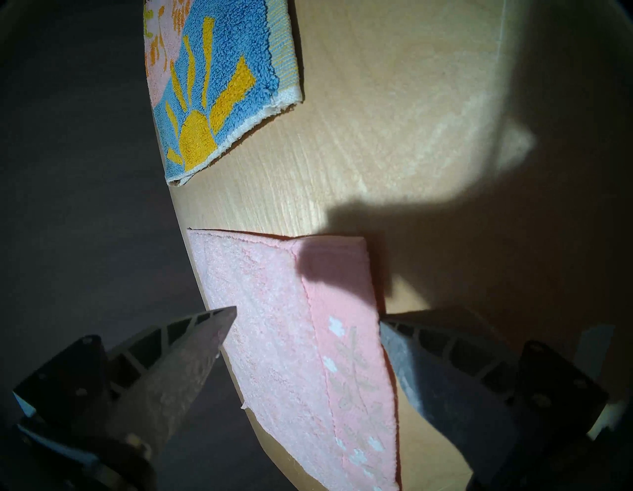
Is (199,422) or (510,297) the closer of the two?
(510,297)

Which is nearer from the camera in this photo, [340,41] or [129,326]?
[340,41]

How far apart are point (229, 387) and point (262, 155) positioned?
3.911 ft

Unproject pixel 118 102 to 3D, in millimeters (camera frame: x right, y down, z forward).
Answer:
(-677, -489, 694)

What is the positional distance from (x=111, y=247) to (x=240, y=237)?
2.786 ft

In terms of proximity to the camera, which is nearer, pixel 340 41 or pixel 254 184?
pixel 340 41

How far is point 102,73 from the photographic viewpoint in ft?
2.078

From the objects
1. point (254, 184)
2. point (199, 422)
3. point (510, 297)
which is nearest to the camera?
point (510, 297)

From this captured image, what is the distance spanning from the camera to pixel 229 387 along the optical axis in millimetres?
1030

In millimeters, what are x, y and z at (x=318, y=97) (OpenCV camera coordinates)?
(2, -64, 101)

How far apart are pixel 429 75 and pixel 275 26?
79 millimetres

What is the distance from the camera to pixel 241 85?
124 millimetres

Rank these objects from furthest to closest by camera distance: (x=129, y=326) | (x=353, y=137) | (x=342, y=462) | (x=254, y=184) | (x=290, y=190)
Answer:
(x=129, y=326) → (x=342, y=462) → (x=254, y=184) → (x=290, y=190) → (x=353, y=137)

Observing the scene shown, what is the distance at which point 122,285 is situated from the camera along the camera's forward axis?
0.784m

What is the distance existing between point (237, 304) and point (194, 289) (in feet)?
2.712

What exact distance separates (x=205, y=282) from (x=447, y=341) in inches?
12.75

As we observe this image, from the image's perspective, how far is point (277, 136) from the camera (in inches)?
5.12

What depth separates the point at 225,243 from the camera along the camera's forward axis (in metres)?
0.218

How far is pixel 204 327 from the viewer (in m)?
0.087

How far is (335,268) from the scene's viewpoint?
4.71 inches

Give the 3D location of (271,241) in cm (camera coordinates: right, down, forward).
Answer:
(-2.7, -0.1, 15.8)

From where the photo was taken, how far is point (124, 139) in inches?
28.92

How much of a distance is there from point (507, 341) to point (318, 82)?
0.123 m
